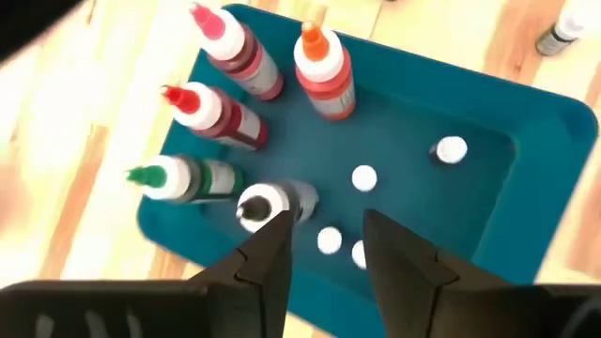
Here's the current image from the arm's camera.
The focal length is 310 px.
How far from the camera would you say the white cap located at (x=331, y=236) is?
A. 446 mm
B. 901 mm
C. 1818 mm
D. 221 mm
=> D
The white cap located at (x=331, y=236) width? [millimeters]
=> 17 mm.
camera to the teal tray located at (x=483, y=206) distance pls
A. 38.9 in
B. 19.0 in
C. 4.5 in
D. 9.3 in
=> D
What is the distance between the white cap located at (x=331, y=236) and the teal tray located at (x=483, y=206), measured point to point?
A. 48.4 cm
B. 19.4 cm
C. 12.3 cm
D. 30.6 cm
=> C
